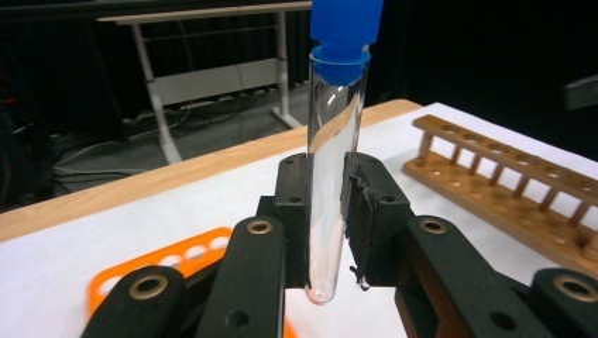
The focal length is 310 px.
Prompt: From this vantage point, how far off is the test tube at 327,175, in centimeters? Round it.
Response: ~8 cm

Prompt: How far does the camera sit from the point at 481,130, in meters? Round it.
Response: ~0.56 m

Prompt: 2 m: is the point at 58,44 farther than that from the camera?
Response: no

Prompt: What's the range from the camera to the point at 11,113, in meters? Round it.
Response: ~1.48 m

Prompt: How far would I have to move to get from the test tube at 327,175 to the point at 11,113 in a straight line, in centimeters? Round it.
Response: ~200 cm

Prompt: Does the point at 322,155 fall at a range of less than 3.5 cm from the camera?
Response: no

